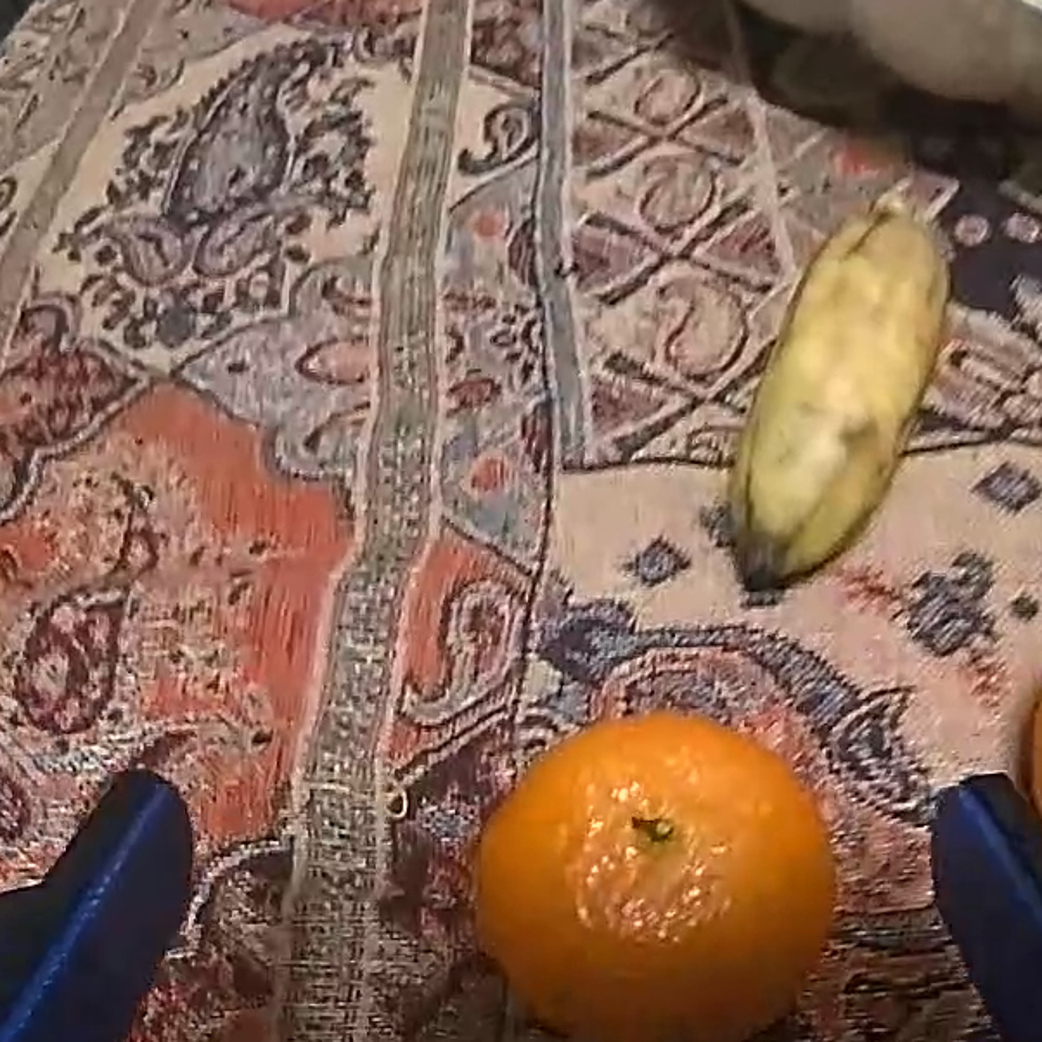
Q: To move the small banana seen at (x=838, y=388) toward the frame edge it is already nearest, should the wrist yaw right or left? Answer in JSON.
A: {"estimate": "left"}
Q: Which border of the image, left or right, is nearer to the small banana seen at (x=838, y=388)? Answer in JSON.
A: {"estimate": "right"}
